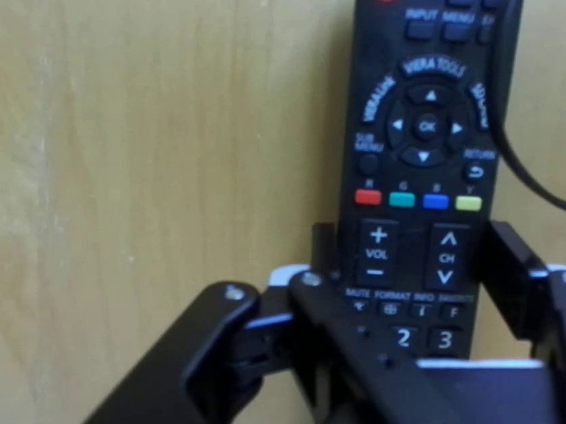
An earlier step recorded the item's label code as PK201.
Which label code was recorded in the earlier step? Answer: PK201
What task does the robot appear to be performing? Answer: The gripper appears to be reaching for or grasping a remote control on a wooden surface.
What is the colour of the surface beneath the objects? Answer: Light yellowish brown
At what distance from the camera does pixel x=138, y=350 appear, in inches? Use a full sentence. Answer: In this image, the depth of pixel x=138, y=350 is roughly 7.9 inches.
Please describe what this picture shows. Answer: A black remote control with several coloured buttons lies on a light wooden surface, with a dark gripper in the foreground and a thin black cable at the right.
